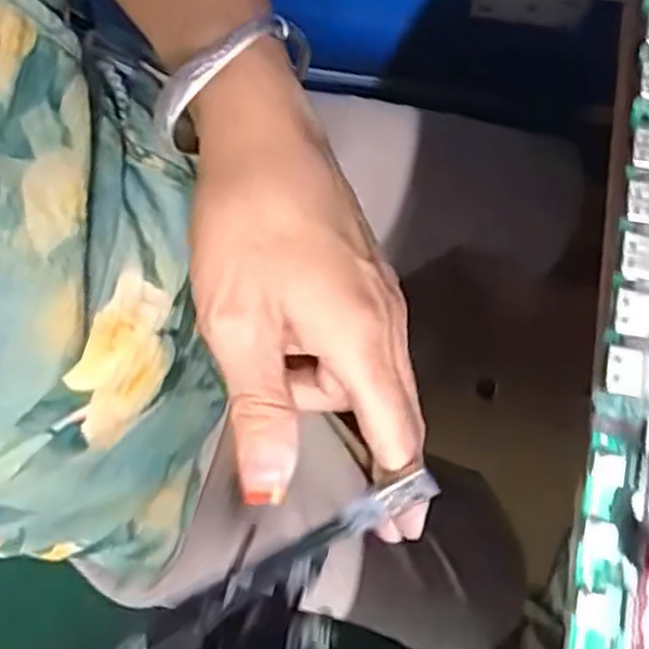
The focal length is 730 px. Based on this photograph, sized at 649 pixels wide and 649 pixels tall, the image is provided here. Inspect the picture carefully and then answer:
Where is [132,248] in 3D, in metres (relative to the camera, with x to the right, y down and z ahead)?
(-0.098, -0.041, 0.385)

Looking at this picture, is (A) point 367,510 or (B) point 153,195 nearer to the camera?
(A) point 367,510

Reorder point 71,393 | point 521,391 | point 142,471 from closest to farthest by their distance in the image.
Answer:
point 71,393 < point 142,471 < point 521,391

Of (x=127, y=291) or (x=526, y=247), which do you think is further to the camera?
(x=526, y=247)

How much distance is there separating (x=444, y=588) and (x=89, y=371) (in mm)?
321

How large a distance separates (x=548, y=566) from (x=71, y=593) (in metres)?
0.73

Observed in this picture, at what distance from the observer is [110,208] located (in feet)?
1.21

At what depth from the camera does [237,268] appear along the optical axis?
0.21 meters

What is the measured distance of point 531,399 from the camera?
0.91 meters

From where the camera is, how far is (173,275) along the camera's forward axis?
0.41 m

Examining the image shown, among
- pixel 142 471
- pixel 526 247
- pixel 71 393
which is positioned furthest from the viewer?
pixel 526 247

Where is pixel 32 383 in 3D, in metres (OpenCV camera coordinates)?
(-0.114, 0.021, 0.305)

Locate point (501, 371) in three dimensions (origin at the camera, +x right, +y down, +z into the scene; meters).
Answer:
(0.223, 0.057, 0.923)

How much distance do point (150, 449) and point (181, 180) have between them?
168mm

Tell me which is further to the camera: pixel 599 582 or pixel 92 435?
pixel 92 435

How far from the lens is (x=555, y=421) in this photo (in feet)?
2.95

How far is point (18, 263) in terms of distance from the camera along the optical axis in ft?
1.00

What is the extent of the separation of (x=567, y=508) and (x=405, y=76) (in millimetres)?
531

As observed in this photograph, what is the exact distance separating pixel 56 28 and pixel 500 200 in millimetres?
346

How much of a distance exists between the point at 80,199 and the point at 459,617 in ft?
1.40

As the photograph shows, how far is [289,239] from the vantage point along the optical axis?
0.21 metres

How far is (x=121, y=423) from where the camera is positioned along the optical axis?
1.363 ft

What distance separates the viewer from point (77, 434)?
0.40 metres
